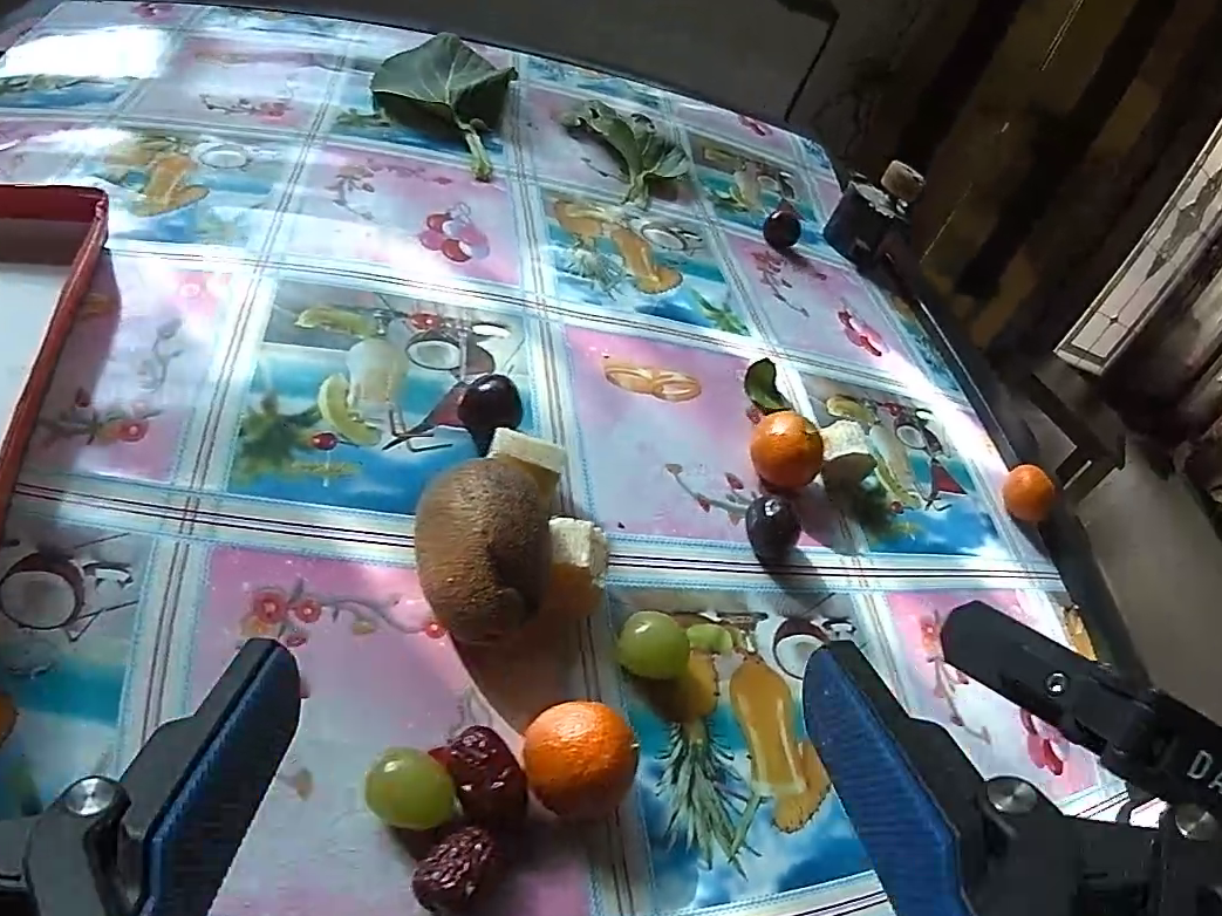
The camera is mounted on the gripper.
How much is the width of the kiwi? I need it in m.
0.043 metres
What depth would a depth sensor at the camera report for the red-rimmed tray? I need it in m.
0.205 metres
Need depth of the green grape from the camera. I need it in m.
0.184 metres
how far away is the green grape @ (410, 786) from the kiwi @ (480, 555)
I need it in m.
0.073 metres
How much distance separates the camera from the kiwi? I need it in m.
0.218 metres
